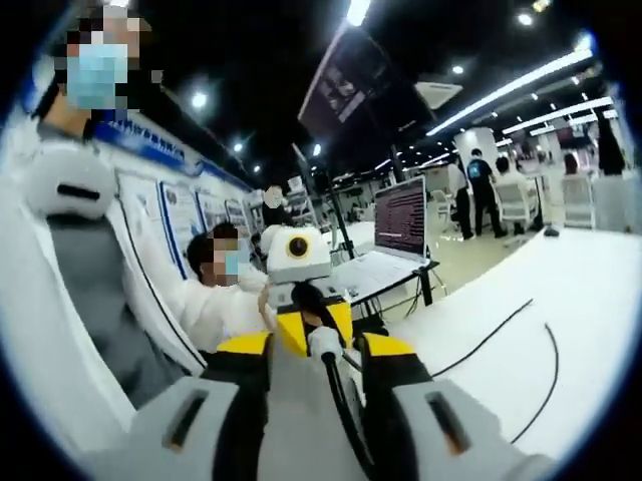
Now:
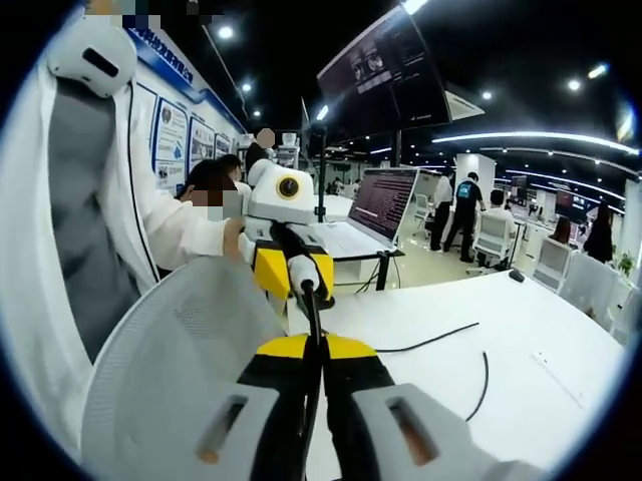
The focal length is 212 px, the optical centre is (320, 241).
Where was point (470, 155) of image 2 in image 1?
[467, 133]
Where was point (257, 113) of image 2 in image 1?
[257, 168]
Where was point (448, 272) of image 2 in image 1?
[489, 253]
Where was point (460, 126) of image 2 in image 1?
[446, 109]
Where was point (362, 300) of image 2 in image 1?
[414, 321]
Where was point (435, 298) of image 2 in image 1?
[483, 291]
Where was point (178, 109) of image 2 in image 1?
[180, 188]
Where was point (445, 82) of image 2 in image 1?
[416, 75]
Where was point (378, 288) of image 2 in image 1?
[427, 302]
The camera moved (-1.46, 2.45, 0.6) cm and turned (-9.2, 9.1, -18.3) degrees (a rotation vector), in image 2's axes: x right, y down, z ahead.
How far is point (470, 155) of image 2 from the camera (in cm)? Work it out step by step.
Same point in image 1: (467, 133)
Lens distortion: too large to triangulate
Estimated depth ≈ 443.8 cm
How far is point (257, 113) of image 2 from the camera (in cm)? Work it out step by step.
Same point in image 1: (257, 168)
Lens distortion: too large to triangulate
Estimated depth ≈ 377.0 cm
